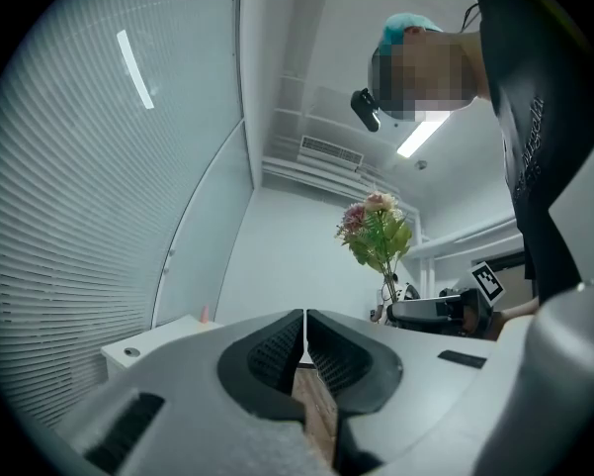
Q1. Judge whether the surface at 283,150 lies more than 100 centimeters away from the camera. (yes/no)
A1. yes

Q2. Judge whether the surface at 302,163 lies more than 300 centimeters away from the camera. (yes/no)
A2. no

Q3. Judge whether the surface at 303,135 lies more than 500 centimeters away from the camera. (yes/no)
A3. no

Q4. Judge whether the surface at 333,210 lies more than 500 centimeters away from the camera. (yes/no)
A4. no

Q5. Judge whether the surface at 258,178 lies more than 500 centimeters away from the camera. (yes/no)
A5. no

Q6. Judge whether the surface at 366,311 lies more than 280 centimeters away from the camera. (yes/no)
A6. no

